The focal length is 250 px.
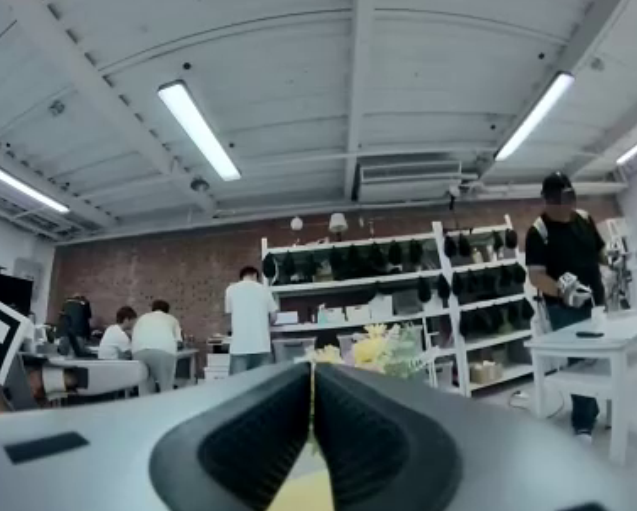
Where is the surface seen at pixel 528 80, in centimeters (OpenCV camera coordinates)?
(204.0, -165.7, 170.4)

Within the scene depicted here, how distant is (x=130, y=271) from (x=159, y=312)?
192.6 centimetres

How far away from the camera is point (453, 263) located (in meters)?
2.702

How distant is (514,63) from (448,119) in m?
0.876

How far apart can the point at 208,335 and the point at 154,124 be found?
2.626 meters

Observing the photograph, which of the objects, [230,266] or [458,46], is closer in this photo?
[458,46]

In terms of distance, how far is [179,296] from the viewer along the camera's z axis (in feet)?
11.038

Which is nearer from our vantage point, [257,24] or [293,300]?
[257,24]

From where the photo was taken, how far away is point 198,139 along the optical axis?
186.2cm

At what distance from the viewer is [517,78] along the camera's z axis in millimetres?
1710

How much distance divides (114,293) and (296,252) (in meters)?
3.141

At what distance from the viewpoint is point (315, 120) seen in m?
2.302

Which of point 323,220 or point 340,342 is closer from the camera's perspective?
point 340,342

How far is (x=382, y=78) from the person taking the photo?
1843 millimetres

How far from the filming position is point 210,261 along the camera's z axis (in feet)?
11.407

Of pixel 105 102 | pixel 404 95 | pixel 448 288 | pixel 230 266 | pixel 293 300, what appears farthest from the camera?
pixel 230 266

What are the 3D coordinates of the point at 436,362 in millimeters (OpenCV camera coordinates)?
(1225, 1132, 2427)

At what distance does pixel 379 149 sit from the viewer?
2.613 m

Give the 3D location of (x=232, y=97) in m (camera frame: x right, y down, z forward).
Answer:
(-0.758, -1.371, 1.913)

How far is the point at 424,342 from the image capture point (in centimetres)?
241.2

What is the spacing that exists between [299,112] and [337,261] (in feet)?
5.068

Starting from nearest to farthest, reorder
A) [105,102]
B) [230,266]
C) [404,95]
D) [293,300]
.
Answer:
1. [105,102]
2. [404,95]
3. [293,300]
4. [230,266]

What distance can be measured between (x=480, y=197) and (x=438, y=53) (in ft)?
7.535
